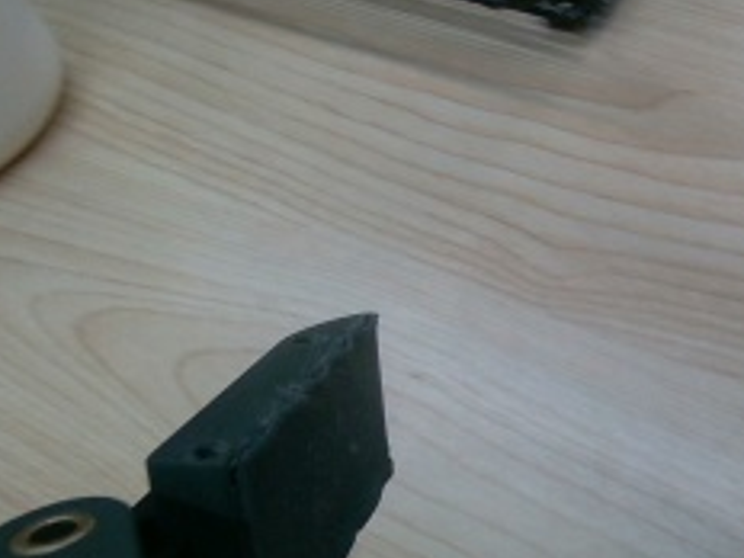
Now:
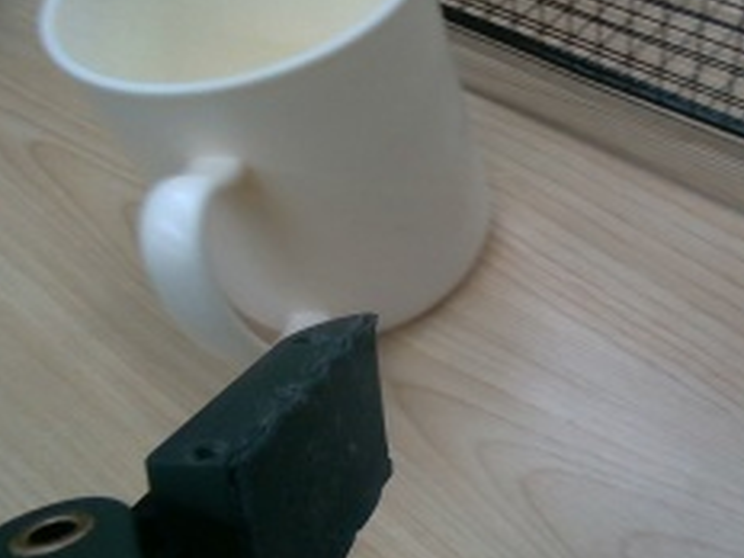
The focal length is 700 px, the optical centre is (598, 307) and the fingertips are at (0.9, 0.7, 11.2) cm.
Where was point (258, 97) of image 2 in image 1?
out of view
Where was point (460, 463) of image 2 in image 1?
[9, 319]
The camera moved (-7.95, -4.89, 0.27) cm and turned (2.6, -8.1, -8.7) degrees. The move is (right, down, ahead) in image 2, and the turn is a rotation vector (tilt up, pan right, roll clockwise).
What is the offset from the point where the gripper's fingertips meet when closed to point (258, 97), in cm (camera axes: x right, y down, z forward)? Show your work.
Match in image 1: out of view, so can't triangulate
Estimated depth ≈ 13.1 cm
Right of the camera = (x - centre x) * depth / focal length = (258 - 598) * 13.1 / 700 = -6.4 cm
Down from the camera = (y - centre y) * depth / focal length = (97 - 307) * 13.1 / 700 = -3.9 cm
Offset = (right, down, depth) - fingertips = (-6.4, -3.9, 13.1) - (0.9, 0.7, 11.2) = (-7.3, -4.6, 1.9) cm
Between the fingers? no
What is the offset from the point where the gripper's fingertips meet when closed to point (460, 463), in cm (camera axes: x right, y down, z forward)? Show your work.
Match in image 1: (9, 319)
Lens distortion: small
With the camera's turn undone = (9, 319) rotated by (-2.6, 8.1, 8.7) degrees = (163, 275)
Disparity in x = 163 - 460 = -297 px
Pixels from centre = 163 - 598 = -435 px
Depth = (focal length * move right - pixels from centre * move ahead) / disparity = (700 * (-7.95) - (-435) * 0.27) / (-297) = (-5565 - (-117.45)) / (-297) = -5447.55 / (-297) = 18.3 cm
Right of the camera = (x - centre x) * depth / focal length = (460 - 598) * 18.3 / 700 = -3.6 cm
Down from the camera = (y - centre y) * depth / focal length = (463 - 307) * 18.3 / 700 = 4.1 cm
Offset = (right, down, depth) - fingertips = (-3.6, 4.1, 18.3) - (0.9, 0.7, 11.2) = (-4.5, 3.4, 7.1) cm
Between the fingers? no
